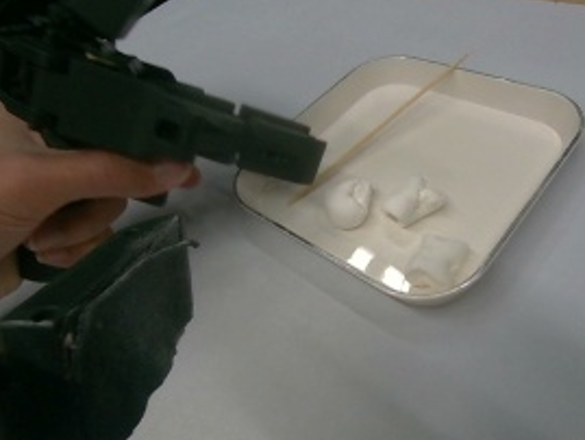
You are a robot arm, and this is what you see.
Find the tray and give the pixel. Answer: 546,140
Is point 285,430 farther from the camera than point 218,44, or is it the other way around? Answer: Point 218,44.
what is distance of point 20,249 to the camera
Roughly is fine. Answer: Approx. 23 centimeters.
